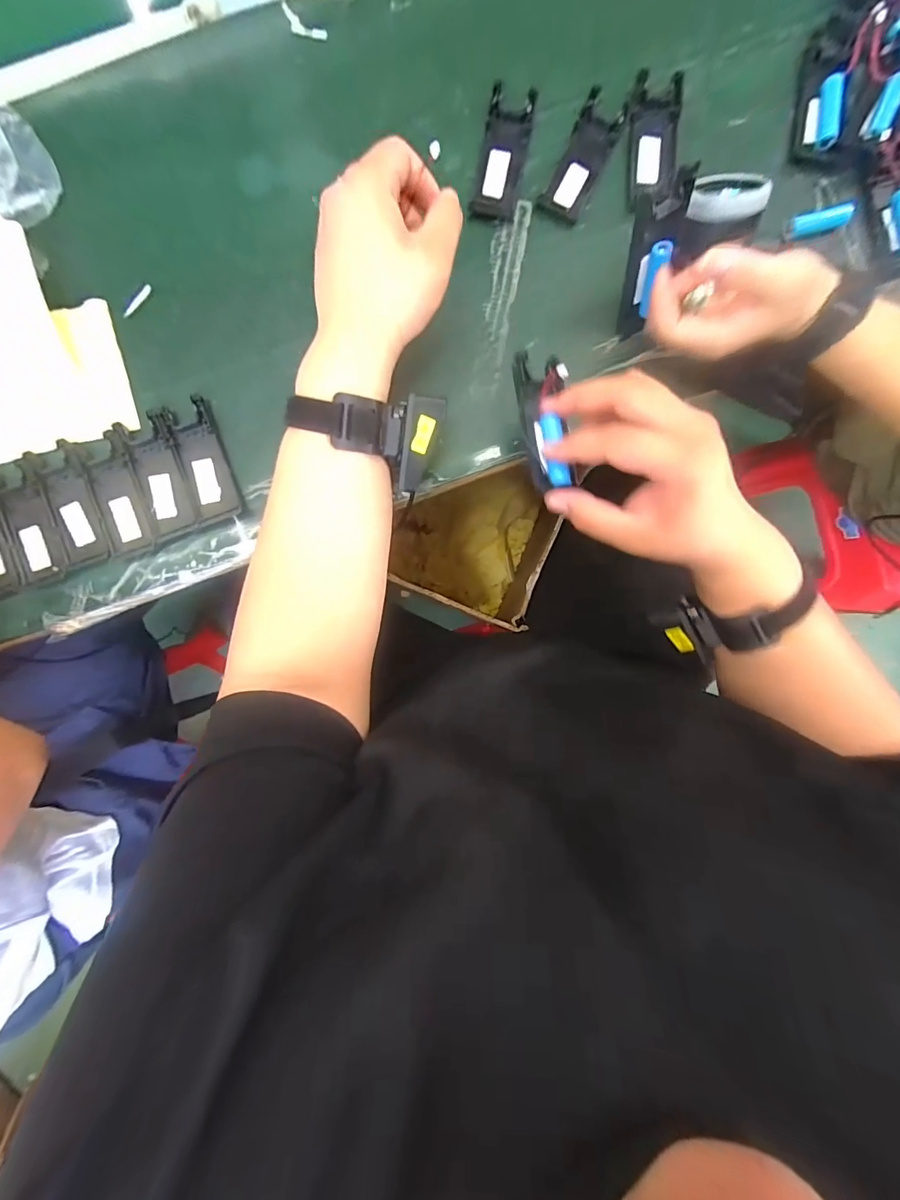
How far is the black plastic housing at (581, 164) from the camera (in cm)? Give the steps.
Edge pixels: (599, 86), (538, 210)
True size ≈ 11.5 cm
Size in pixels = √((599 - 538)² + (210 - 86)²) = 138 px
Focal length ≈ 430 px
Distance = focal length · true size / size in pixels = 430 · 11.5 / 138 = 35.8 cm
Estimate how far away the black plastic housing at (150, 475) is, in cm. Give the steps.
Edge pixels: (149, 414), (191, 528)
True size ≈ 10.0 cm
Size in pixels = √((191 - 149)² + (528 - 414)²) = 121 px
Distance = focal length · true size / size in pixels = 430 · 10.0 / 121 = 35.5 cm
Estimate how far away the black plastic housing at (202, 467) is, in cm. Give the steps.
Edge pixels: (191, 396), (234, 517)
True size ≈ 10.6 cm
Size in pixels = √((234 - 191)² + (517 - 396)²) = 128 px
Distance = focal length · true size / size in pixels = 430 · 10.6 / 128 = 35.6 cm
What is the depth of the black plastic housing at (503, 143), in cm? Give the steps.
Edge pixels: (501, 81), (473, 219)
True size ≈ 11.6 cm
Size in pixels = √((501 - 473)² + (219 - 81)²) = 141 px
Distance = focal length · true size / size in pixels = 430 · 11.6 / 141 = 35.4 cm
